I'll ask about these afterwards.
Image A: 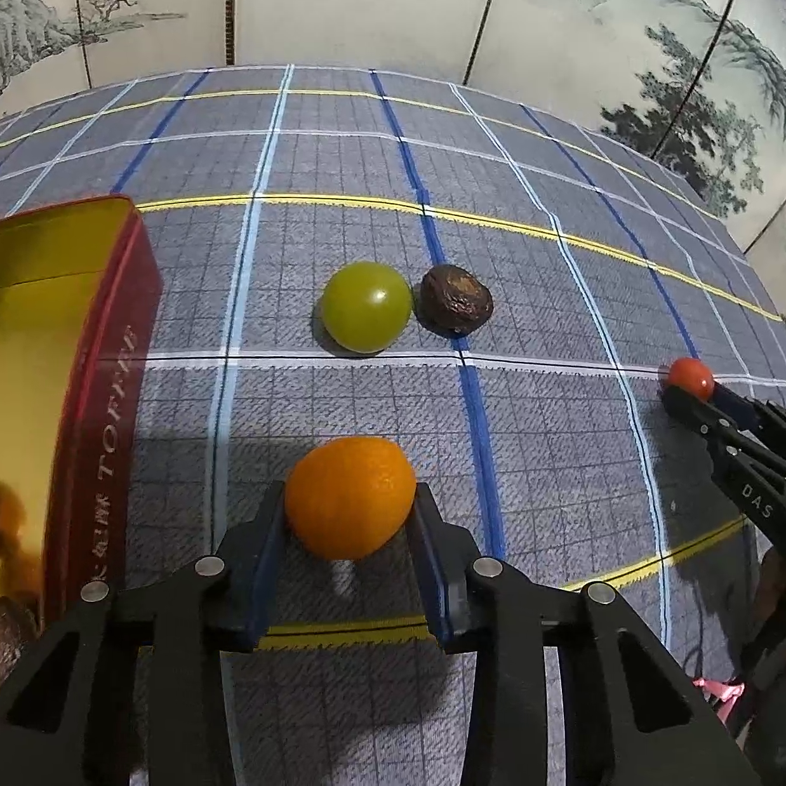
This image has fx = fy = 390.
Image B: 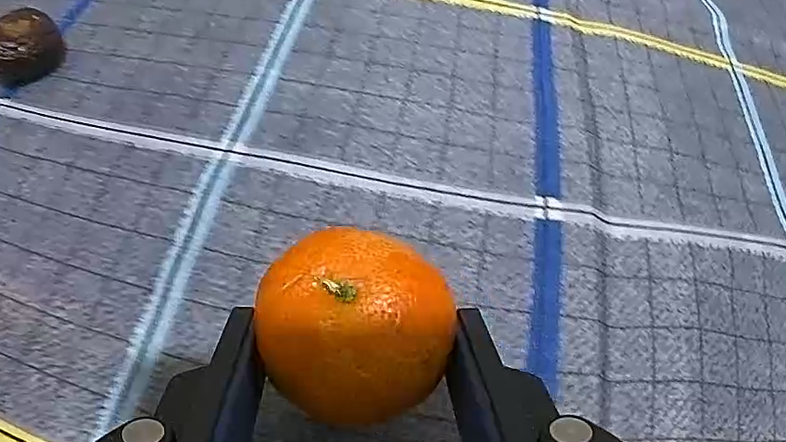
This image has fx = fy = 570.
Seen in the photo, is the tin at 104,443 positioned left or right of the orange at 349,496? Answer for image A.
left
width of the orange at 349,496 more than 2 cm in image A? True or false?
True.
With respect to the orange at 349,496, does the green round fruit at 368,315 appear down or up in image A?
up
